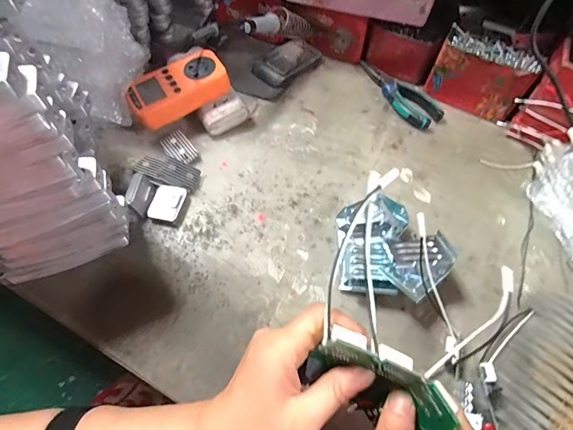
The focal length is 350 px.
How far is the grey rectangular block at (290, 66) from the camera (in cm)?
56.6
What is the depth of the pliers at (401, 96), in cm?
54.0
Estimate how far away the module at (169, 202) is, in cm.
41.8
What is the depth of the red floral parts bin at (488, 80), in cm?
51.4
